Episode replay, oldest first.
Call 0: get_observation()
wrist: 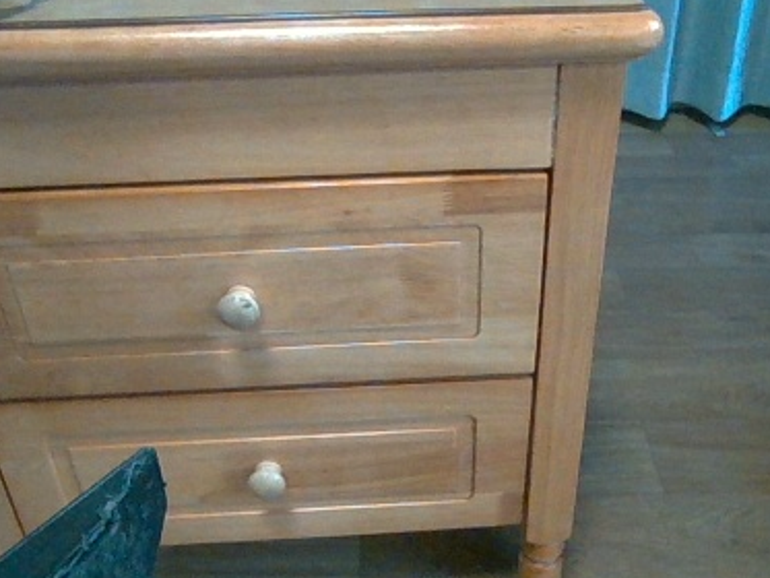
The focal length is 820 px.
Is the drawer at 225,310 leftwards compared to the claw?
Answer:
yes
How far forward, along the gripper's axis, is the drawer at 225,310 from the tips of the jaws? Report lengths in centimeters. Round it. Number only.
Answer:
34
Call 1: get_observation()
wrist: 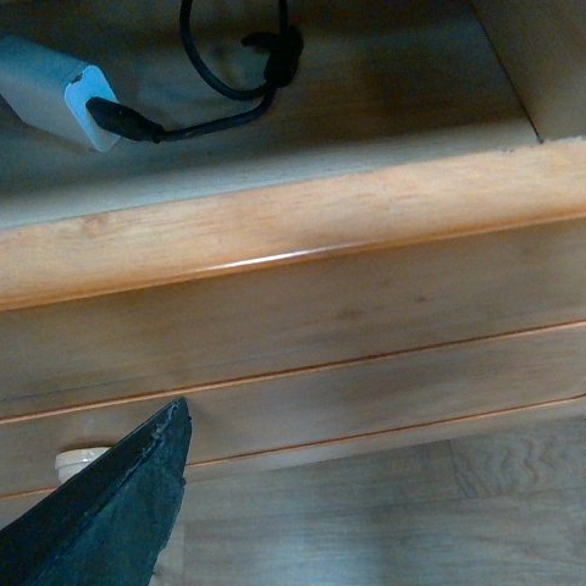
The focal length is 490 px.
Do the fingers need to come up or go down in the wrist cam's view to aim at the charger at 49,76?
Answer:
up
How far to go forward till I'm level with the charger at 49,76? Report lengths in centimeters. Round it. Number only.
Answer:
15
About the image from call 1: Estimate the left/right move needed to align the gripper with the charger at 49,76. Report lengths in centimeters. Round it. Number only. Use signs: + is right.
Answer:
-13
